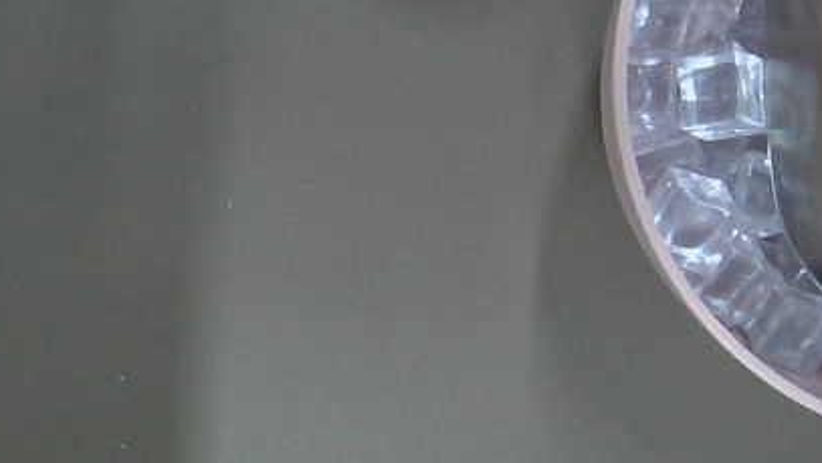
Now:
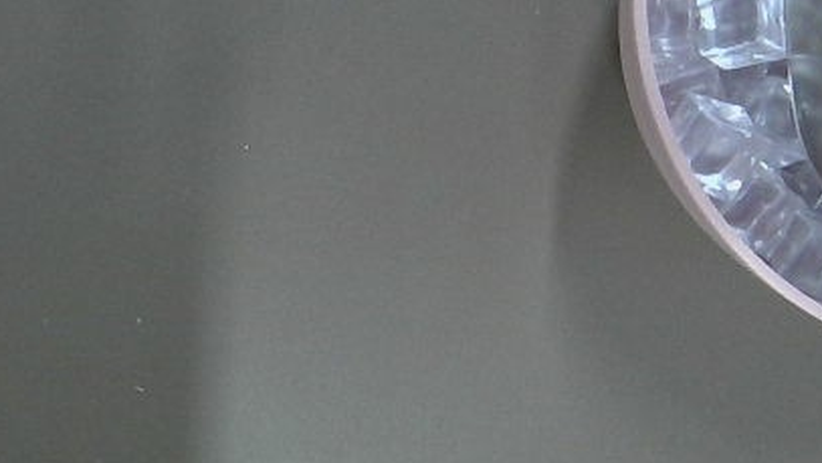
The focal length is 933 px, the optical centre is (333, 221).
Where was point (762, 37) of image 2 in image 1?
[742, 114]
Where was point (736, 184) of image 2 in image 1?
[715, 258]
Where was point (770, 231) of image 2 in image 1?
[749, 303]
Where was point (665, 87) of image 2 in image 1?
[643, 158]
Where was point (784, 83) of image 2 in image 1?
[763, 158]
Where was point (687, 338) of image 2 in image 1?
[669, 399]
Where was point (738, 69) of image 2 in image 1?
[718, 141]
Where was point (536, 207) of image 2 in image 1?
[519, 267]
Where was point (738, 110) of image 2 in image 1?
[717, 184]
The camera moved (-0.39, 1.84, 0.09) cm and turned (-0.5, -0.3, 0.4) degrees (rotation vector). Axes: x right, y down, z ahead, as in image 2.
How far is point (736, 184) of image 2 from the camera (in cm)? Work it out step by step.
Match in image 1: (715, 258)
Lens distortion: small
With the camera's turn undone = (715, 258) rotated by (0.5, 0.3, -0.4) degrees = (721, 247)
Disparity in y = 247 − 184 = 63 px
Pixels from centre = 247 − 221 = 26 px
Depth = (focal length × move down − pixels from centre × move ahead) / disparity = (933 × 1.84 − 26 × 0.09) / 63 = (1716.72 − 2.34) / 63 = 1714.38 / 63 = 27.2 cm
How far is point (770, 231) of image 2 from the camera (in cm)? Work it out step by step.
Match in image 1: (749, 303)
Lens distortion: small
With the camera's turn undone = (749, 303) rotated by (0.5, 0.3, -0.4) degrees = (755, 292)
Disparity in y = 292 − 231 = 61 px
Pixels from centre = 292 − 221 = 71 px
Depth = (focal length × move down − pixels from centre × move ahead) / disparity = (933 × 1.84 − 71 × 0.09) / 61 = (1716.72 − 6.39) / 61 = 1710.33 / 61 = 28.0 cm
